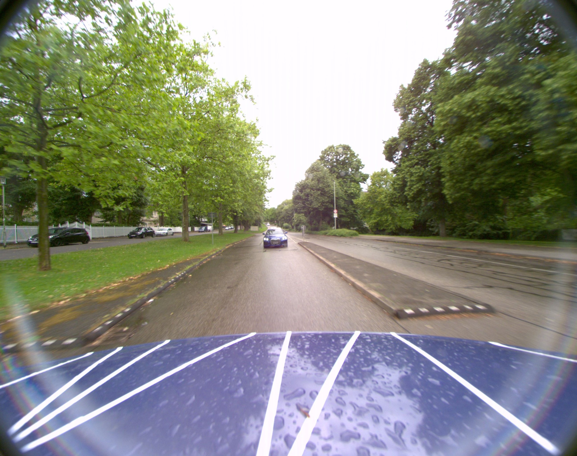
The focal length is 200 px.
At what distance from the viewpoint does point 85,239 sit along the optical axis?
18.5 metres

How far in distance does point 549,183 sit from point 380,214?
17.5 metres

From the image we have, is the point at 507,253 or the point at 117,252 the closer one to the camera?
the point at 507,253

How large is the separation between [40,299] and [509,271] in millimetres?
13381

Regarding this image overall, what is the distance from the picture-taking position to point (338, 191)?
119 feet

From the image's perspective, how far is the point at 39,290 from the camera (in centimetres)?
523

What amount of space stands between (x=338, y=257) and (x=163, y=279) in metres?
7.17

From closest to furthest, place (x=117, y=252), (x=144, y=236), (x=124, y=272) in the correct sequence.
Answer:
(x=124, y=272)
(x=117, y=252)
(x=144, y=236)

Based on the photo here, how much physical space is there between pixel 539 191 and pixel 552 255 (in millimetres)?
10528

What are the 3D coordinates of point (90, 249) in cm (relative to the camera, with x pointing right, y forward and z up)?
(-1369, 1397, -134)

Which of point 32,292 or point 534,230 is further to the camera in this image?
point 534,230

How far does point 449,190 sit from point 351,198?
26978mm

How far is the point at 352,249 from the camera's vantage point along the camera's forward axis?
1362 centimetres

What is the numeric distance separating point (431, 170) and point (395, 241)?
260 inches

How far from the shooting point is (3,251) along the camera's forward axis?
1355 centimetres

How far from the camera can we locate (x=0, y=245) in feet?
54.9

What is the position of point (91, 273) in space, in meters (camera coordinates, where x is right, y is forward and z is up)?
(-6.87, 7.03, -1.52)

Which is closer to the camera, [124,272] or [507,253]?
[124,272]

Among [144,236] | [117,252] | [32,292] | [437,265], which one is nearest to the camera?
[32,292]

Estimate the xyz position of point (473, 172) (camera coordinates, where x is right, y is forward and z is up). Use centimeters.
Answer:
(1126, 1240, 354)

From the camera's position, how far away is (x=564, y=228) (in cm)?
1870

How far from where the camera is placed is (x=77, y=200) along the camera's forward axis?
26746 millimetres

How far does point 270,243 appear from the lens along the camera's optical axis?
1491 cm
